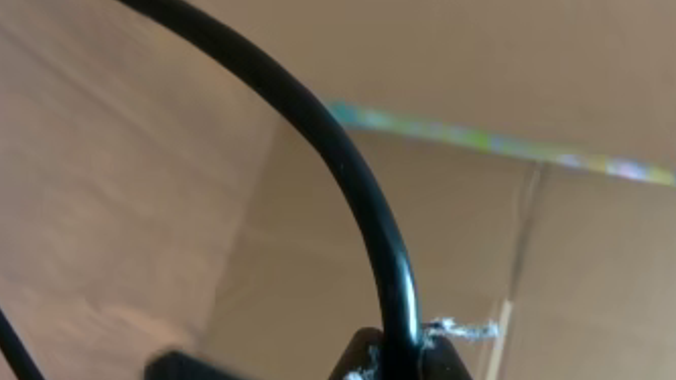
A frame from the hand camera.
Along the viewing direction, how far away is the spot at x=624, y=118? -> ~75.5 cm
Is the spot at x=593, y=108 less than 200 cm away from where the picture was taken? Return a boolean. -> true
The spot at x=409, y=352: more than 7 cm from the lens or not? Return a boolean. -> true
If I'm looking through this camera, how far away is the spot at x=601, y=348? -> ~87.0 cm
